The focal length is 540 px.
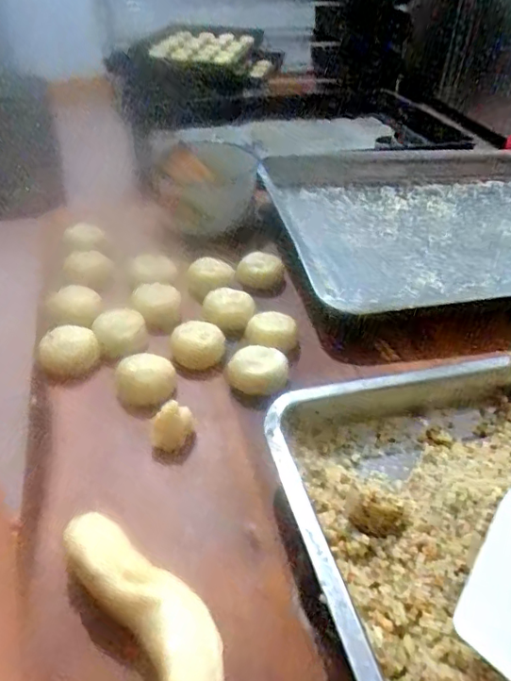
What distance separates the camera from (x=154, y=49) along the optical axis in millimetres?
2100

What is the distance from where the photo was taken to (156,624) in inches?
12.15

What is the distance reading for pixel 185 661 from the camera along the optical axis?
0.973ft

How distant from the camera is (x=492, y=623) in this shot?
277mm

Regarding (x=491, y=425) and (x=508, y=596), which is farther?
(x=491, y=425)

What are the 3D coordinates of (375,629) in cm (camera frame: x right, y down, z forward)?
(6.8, 16.4, 30.9)

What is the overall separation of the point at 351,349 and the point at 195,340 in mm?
180

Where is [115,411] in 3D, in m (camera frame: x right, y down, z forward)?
(-0.123, 0.062, 0.478)

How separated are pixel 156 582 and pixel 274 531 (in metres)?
0.098

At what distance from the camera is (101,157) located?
3.662 ft

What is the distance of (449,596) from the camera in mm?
313

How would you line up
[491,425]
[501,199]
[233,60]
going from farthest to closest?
[233,60], [501,199], [491,425]

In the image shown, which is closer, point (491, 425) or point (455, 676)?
point (455, 676)

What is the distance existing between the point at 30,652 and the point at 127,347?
0.871 feet

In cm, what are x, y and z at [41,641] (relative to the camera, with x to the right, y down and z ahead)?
(-12.8, 18.0, 32.5)

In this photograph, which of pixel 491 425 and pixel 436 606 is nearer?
pixel 436 606

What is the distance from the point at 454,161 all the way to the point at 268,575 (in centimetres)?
78.2

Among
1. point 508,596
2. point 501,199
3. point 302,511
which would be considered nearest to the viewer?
point 508,596

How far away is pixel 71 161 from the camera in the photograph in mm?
1172

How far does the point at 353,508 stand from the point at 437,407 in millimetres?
150

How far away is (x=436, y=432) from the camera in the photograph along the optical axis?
459mm

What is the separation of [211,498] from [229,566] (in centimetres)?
5.4

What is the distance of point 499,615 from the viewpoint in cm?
27.8
